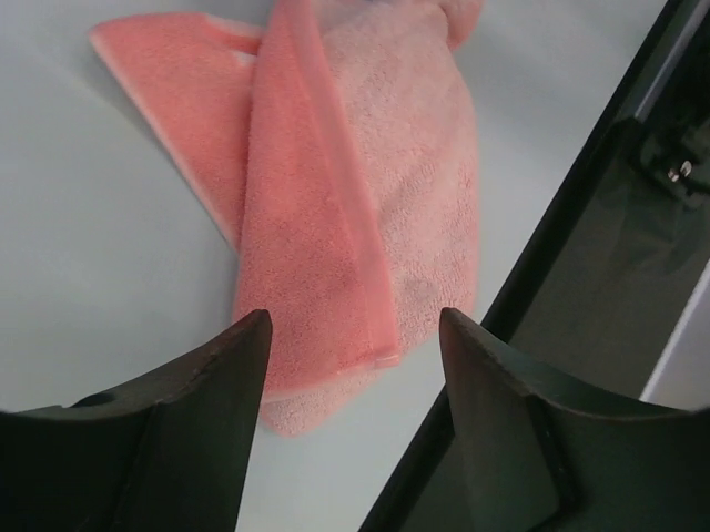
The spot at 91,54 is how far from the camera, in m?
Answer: Approximately 0.226 m.
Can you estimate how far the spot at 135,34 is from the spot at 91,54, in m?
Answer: Approximately 0.034 m.
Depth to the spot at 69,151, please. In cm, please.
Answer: It's roughly 22.3 cm from the lens.
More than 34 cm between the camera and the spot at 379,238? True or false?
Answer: False.
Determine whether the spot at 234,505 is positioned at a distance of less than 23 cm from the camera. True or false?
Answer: True.
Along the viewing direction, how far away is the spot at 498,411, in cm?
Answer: 9.0 cm from the camera.
